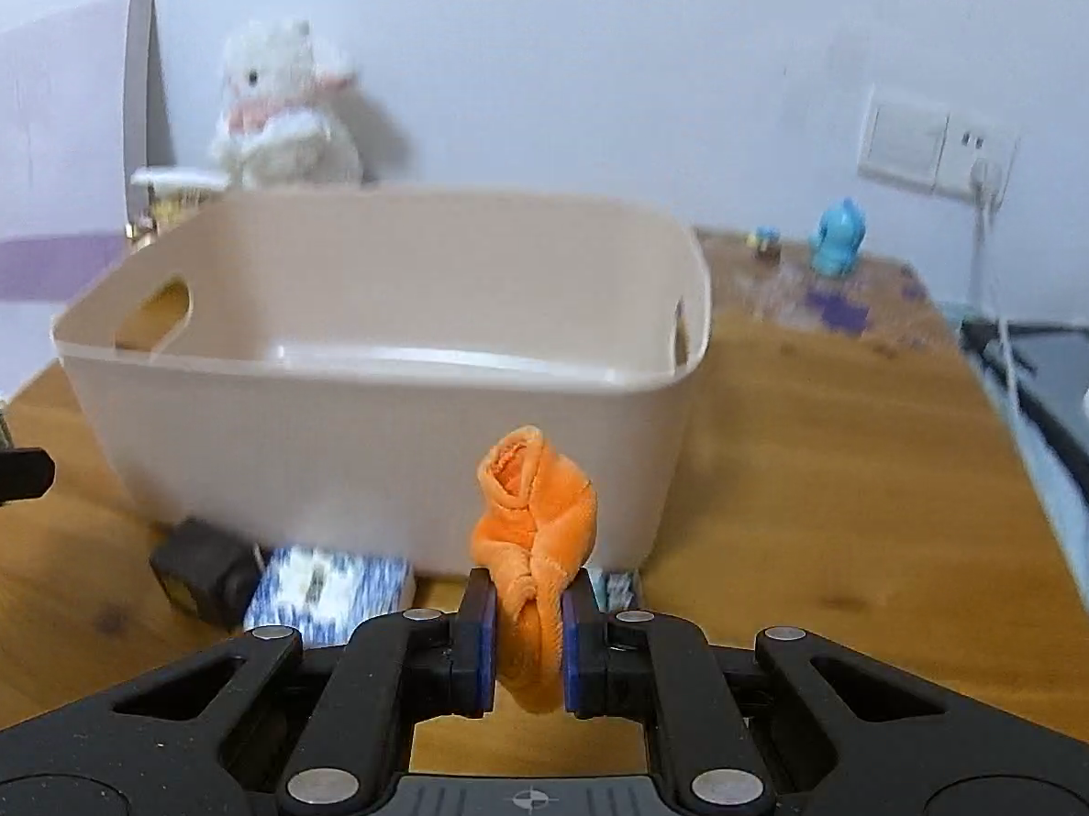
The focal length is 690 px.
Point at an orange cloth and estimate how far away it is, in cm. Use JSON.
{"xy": [536, 532], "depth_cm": 13.1}
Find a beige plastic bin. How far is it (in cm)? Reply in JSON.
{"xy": [358, 342], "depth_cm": 43.9}
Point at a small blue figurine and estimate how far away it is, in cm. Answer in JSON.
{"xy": [842, 226], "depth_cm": 55.2}
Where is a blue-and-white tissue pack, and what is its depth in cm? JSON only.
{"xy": [312, 589], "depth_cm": 26.6}
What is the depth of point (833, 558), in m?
0.31
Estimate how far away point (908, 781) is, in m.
0.05
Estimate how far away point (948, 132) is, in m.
0.54
